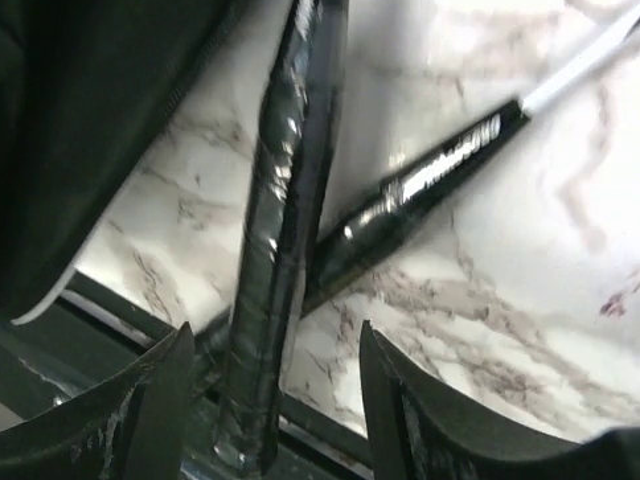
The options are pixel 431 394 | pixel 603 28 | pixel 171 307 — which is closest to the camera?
pixel 431 394

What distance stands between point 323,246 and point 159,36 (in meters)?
0.09

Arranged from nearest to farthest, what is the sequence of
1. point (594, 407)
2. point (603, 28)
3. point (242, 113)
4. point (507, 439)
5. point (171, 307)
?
point (507, 439) < point (603, 28) < point (594, 407) < point (242, 113) < point (171, 307)

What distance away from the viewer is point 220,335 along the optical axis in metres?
0.23

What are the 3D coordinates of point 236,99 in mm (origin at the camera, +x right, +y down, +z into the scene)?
(-34, -57, 214)

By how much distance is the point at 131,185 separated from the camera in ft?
0.84

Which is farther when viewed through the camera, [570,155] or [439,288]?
[439,288]

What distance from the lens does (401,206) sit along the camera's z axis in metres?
0.17

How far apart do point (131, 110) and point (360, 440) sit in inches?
6.91

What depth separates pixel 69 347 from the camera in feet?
1.06

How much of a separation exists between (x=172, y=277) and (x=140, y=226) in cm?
3.0

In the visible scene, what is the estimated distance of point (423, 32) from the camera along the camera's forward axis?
0.576ft

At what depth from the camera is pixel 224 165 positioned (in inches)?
8.93

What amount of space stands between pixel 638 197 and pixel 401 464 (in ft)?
0.40

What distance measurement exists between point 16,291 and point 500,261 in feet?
0.60

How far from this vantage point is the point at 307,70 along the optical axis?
0.502 ft

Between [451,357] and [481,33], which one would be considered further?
[451,357]

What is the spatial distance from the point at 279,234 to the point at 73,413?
0.315 ft

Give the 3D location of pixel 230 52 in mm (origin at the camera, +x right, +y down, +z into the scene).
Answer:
(-36, -74, 209)

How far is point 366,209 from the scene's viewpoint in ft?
0.59

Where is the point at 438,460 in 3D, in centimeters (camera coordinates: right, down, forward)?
(1.6, 2.9, 6.7)

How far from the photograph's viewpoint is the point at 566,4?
0.16m

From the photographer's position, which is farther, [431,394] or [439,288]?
[439,288]
